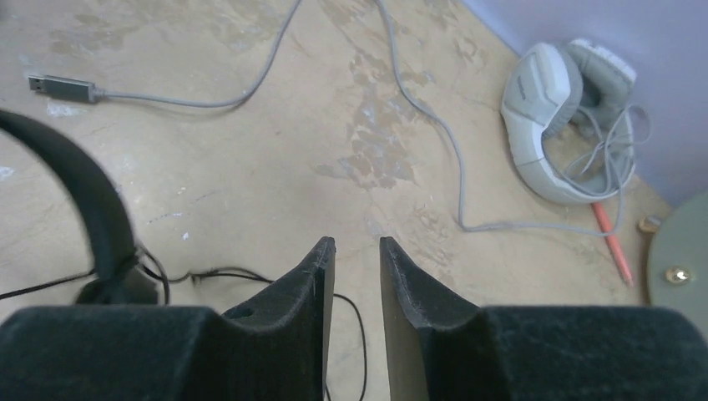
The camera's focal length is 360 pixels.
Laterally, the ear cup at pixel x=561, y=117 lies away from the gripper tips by 23.1 cm right.
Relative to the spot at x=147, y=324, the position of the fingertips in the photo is higher.
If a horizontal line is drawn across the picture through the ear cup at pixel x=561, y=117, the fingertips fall below it.
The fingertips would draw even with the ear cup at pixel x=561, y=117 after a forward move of 25.5 cm.
